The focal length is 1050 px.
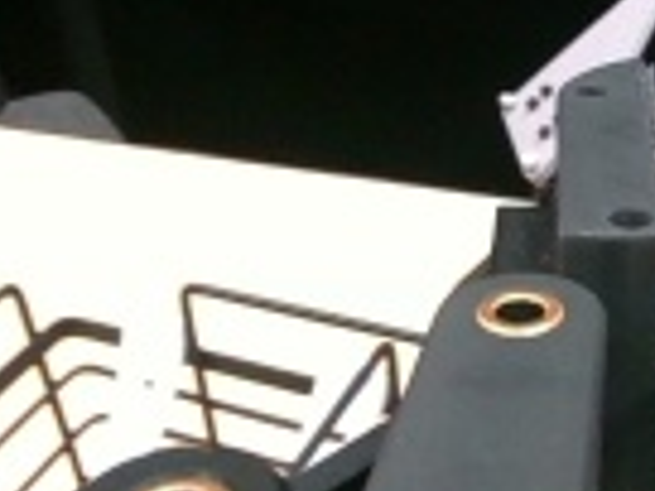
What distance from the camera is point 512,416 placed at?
6.4 cm

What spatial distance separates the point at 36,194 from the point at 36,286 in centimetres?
8.3

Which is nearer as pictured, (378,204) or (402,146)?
(378,204)

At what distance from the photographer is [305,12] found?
1.26m

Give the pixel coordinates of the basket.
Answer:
(7, 382)

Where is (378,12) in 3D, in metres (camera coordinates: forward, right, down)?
(1.202, 0.058, -0.267)

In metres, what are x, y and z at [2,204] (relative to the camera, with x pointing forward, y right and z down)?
(0.599, -0.162, -0.023)

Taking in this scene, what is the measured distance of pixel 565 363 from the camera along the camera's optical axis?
0.07m

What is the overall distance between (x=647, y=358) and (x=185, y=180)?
0.53 meters

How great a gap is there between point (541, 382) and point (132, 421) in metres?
0.23

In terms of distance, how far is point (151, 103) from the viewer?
150.4 centimetres

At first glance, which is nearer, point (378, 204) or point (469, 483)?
point (469, 483)

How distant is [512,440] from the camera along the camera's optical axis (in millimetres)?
62

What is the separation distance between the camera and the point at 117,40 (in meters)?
1.47

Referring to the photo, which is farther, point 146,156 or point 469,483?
point 146,156

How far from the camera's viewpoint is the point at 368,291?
496mm

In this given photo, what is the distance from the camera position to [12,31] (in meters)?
1.59

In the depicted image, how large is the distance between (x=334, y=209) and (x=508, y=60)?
64.5cm
